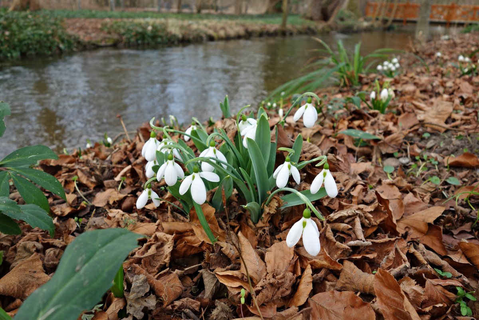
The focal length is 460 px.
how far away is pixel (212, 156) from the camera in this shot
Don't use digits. Nineteen inches
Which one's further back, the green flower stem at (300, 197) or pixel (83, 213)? Pixel (83, 213)
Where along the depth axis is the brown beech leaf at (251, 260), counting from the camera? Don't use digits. Twenty inches
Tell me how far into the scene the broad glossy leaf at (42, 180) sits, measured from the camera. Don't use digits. Nineteen inches
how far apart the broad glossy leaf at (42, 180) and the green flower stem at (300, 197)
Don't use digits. Eleven inches
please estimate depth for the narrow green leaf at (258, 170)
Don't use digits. Twenty inches
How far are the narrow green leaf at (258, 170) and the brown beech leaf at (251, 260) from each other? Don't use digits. Four inches
